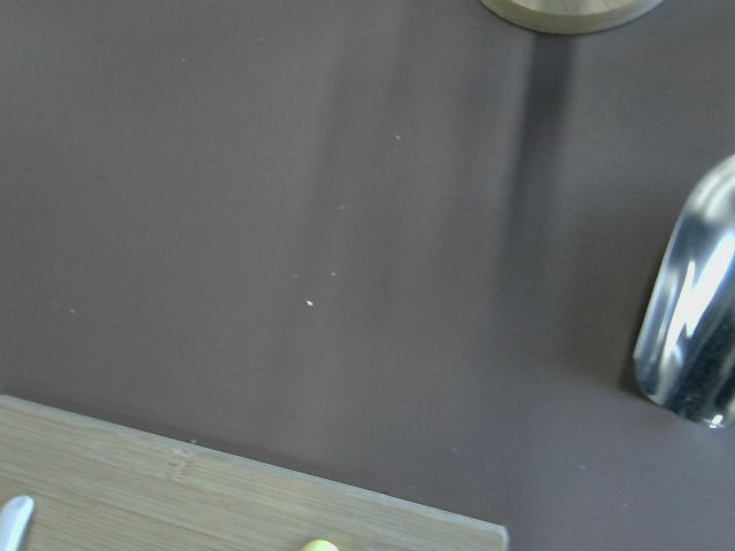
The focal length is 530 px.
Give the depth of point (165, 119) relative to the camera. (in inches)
14.8

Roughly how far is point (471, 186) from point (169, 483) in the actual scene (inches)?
9.9

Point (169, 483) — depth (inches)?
12.2

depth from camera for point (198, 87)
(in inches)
14.8

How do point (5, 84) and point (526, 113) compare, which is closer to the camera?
point (526, 113)

